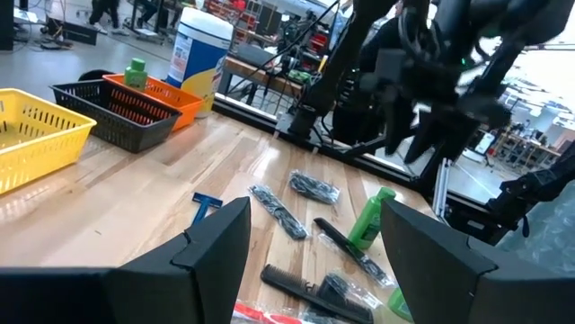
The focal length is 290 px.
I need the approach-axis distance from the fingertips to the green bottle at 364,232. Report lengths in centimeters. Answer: Something like 27.0 cm.
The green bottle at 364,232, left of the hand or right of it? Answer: For the green bottle at 364,232, it's right.
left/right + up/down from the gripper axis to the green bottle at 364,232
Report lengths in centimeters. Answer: You'd move 9.9 cm to the right and 18.2 cm down.
